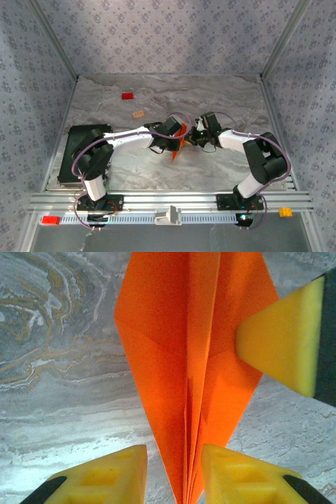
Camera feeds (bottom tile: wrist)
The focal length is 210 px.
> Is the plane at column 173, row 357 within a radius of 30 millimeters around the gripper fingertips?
No.
